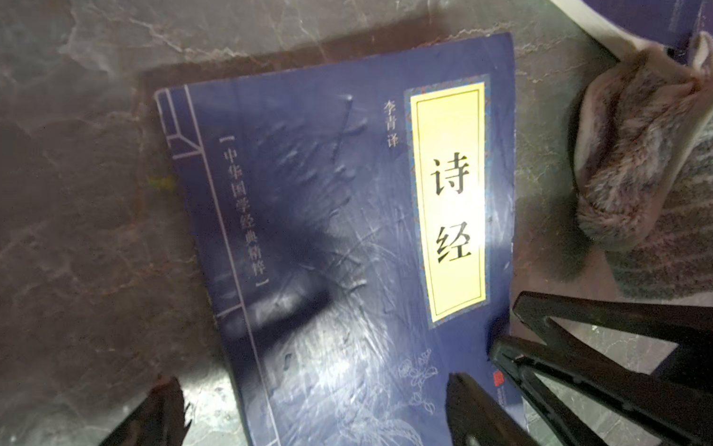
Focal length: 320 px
**Question:** Give me the range from the camera to the spot at (44, 213). Give it in metres.
**Answer:** 0.083

**Question:** Give me the range from the camera to the spot at (141, 414). Give it in metres.
**Answer:** 0.072

**Question:** Give me the range from the camera to the spot at (521, 225). Give it in metres.
**Answer:** 0.194

**Question:** Give me the range from the camera to the spot at (200, 38). Give it in metres.
**Answer:** 0.101

**Question:** Give me the range from the camera to the spot at (234, 8). Give it in metres.
**Answer:** 0.106

